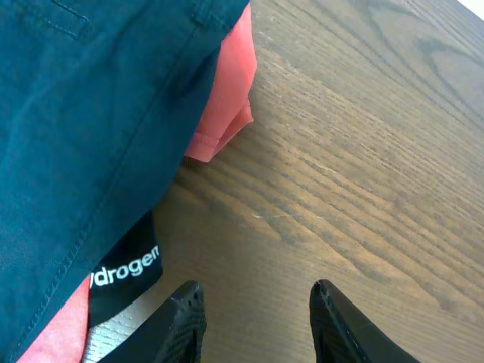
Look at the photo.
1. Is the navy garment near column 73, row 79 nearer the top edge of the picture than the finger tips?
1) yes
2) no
1) yes
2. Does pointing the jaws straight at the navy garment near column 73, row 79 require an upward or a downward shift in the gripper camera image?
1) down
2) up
2) up
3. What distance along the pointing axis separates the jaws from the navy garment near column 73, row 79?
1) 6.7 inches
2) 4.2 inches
2) 4.2 inches
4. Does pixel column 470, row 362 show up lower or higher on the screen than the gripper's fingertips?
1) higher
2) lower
2) lower
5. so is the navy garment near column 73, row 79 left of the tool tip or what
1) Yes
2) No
1) Yes
